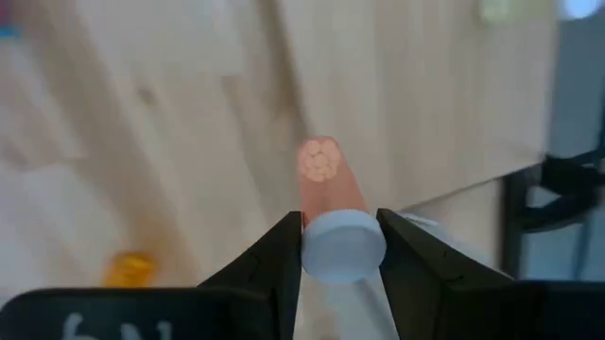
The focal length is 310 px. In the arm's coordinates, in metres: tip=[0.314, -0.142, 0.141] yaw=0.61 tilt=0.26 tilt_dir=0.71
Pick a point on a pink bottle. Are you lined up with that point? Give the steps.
Pink bottle: pixel (320, 179)
Spot straight below the gripper: (335, 223)
Offset right in the picture ~ -0.003 m
Offset up in the picture ~ 0.014 m
Picture right, in the arm's axes = (cos(yaw), sin(yaw)) = (cos(0.61), sin(0.61)) = (0.820, 0.573)
Picture up, in the arm's axes = (-sin(yaw), cos(yaw)) = (-0.573, 0.820)
Move = offset right * picture right + offset up * picture up = -0.003 * (0.820, 0.573) + 0.014 * (-0.573, 0.820) = (-0.010, 0.010) m
Target = tip + move = (0.314, -0.142) + (-0.010, 0.010) = (0.304, -0.132) m
Distance to move = sqrt((-0.010)**2 + 0.010**2) = 0.014 m
Lined up (within 0.02 m)? 0.014 < 0.02, so yes
